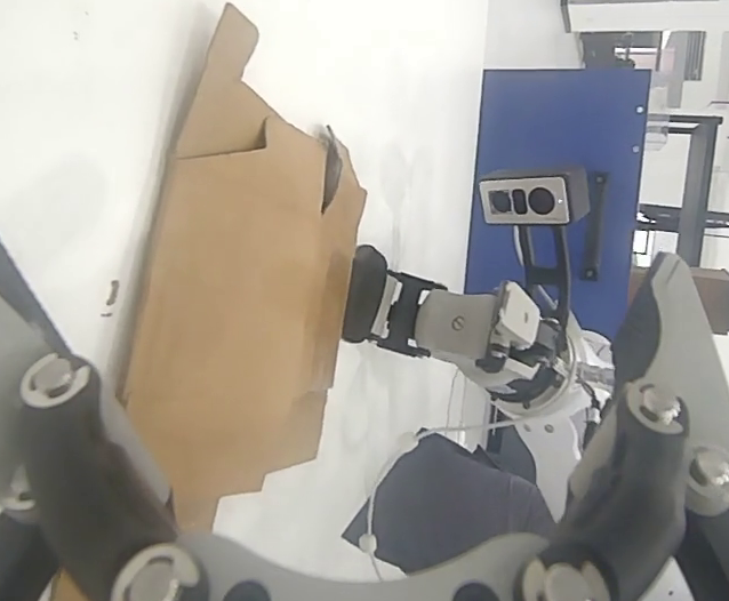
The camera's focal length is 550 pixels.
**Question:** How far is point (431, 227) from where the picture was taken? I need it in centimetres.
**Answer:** 50.4

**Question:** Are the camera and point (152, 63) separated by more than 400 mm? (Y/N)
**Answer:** N

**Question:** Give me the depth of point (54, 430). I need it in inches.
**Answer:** 3.1

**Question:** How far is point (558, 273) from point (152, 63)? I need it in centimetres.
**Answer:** 29.2

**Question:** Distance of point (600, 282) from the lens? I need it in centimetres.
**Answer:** 70.1

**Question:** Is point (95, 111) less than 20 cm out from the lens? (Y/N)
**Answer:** Y

